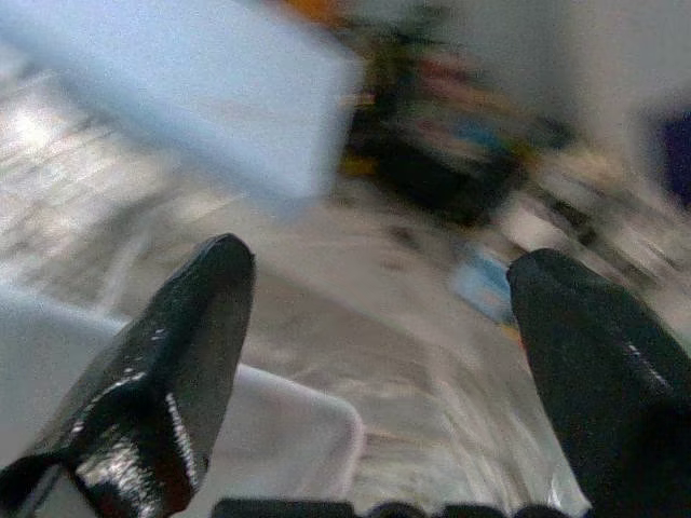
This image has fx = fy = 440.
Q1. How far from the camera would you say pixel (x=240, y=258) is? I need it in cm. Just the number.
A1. 9.1

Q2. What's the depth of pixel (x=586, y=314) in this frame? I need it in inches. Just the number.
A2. 2.8

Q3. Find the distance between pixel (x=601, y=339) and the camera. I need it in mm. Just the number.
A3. 67

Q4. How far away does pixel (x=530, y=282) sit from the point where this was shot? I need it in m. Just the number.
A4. 0.091

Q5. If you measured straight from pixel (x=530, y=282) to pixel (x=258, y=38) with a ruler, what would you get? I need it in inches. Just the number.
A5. 34.1

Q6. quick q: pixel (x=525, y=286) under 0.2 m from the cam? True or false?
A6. true

